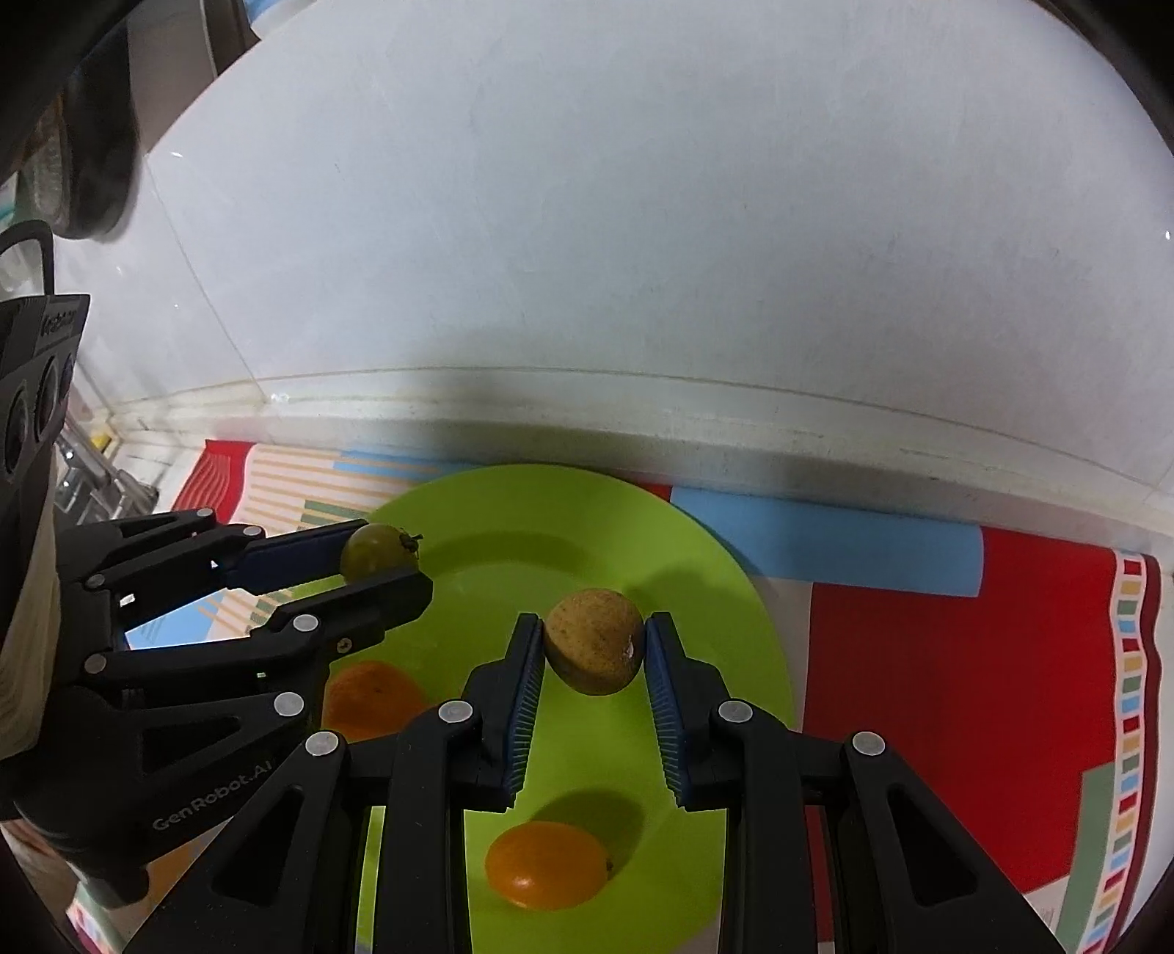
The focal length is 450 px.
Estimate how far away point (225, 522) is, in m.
0.24
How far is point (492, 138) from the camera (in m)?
0.11
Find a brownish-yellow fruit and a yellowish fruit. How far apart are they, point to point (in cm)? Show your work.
Brownish-yellow fruit: pixel (593, 627), depth ≈ 10.4 cm
Yellowish fruit: pixel (544, 866), depth ≈ 9.7 cm
Gap across the image ≈ 7.4 cm
Depth gap = 10.4 − 9.7 = 0.7 cm
Total distance = √(gap across the image² + depth gap²) = √(7.4² + 0.7²) = 7.4 cm
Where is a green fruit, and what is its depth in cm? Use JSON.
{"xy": [376, 548], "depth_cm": 13.4}
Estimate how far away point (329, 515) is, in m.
0.23
